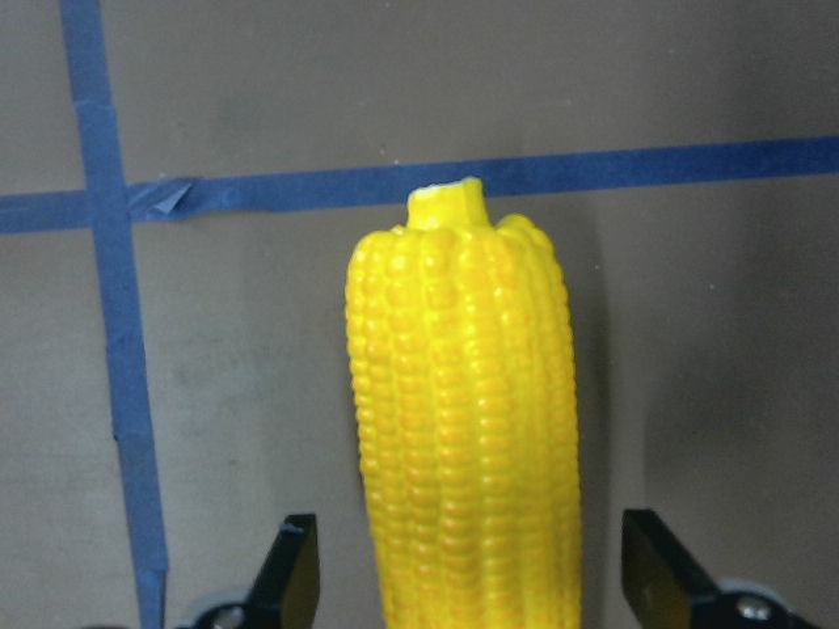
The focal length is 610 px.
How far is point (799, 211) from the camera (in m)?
0.166
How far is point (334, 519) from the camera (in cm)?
17.1
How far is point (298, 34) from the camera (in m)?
0.156
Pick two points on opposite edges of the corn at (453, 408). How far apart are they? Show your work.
Actual span ≈ 4.9 cm
Opposite edges: (357, 416), (574, 399)
Apparent span = √((574 - 357)² + (416 - 399)²) = 218 px
